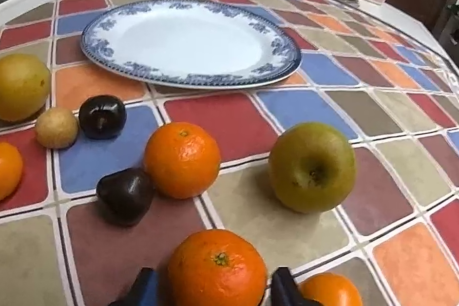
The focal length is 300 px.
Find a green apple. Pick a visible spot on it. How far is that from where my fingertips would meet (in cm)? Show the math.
Where the fingertips would meet: at (216, 277), depth ≈ 12.9 cm
Green apple: at (311, 161), depth ≈ 14.2 cm
Forward = object depth - fingertip depth = 14.2 - 12.9 = 1.3 cm
Right of the fingertips ≈ 4.6 cm
Down from the fingertips ≈ -5.3 cm
Total distance = √(forward² + right² + down²) = √(1.3² + 4.6² + (-5.3)²) = 7.1 cm
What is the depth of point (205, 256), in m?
0.11
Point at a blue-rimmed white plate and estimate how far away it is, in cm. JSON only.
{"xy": [198, 44], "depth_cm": 27.1}
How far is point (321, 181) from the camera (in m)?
0.14
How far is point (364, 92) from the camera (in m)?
0.28
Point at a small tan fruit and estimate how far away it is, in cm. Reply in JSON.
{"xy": [57, 125], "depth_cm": 15.4}
